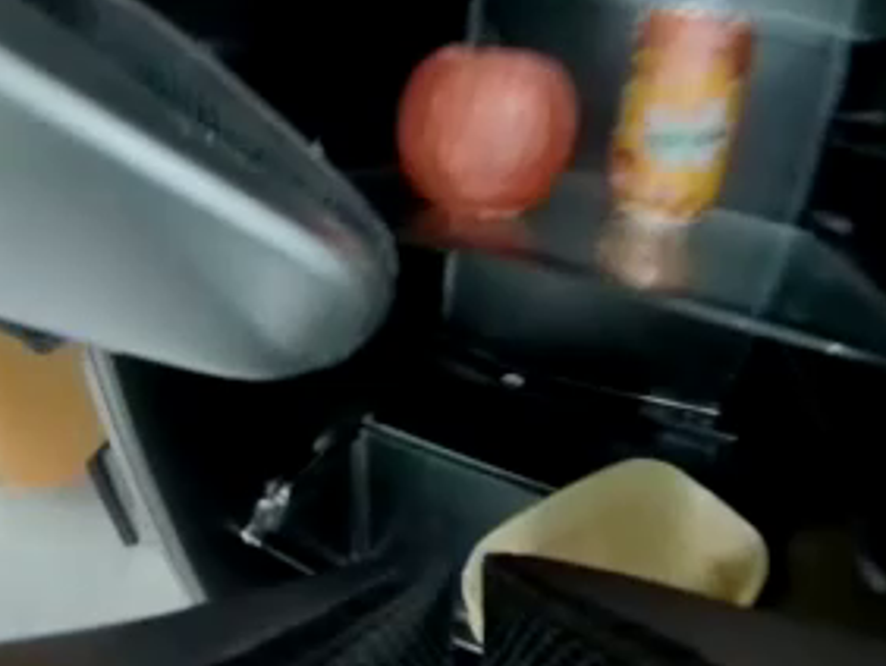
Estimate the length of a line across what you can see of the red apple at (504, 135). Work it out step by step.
Actual size: about 7.5 cm
Edge pixels: (397, 135), (576, 135)
Size in pixels = 576 - 397 = 179 px
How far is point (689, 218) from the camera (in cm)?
23.0
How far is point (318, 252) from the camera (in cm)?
6.6
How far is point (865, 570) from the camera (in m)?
0.133
